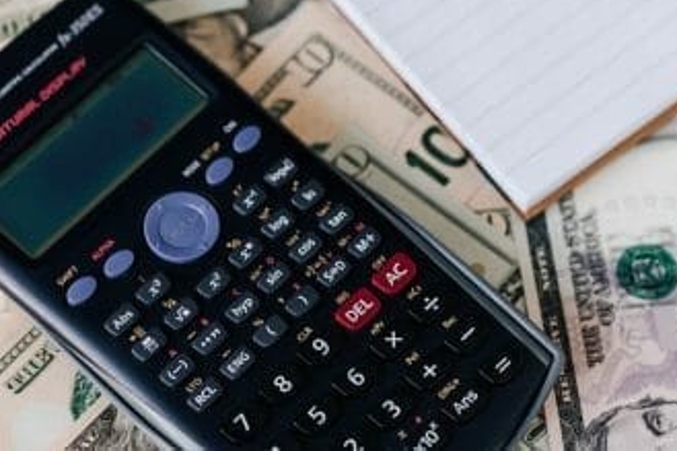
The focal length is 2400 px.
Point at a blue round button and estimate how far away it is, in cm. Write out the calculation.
Position in the image: (182, 227)
Edges: (143, 235), (219, 219)
Size in pixels = sqrt((219 - 143)^2 + (235 - 219)^2) = 78 px
Physical size: about 1.9 cm
Distance = focal length * physical size / size in pixels = 2400 * 1.9 / 78 = 58.5 cm
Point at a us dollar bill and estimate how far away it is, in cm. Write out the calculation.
Position in the image: (367, 103)
Edges: (272, 42), (511, 213)
Size in pixels = sqrt((511 - 272)^2 + (213 - 42)^2) = 294 px
Physical size: about 7.6 cm
Distance = focal length * physical size / size in pixels = 2400 * 7.6 / 294 = 62.0 cm
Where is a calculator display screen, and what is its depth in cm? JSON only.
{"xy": [89, 151], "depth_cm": 59.5}
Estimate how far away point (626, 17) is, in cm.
61.8
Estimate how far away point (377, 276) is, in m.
0.583
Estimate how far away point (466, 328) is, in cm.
57.8
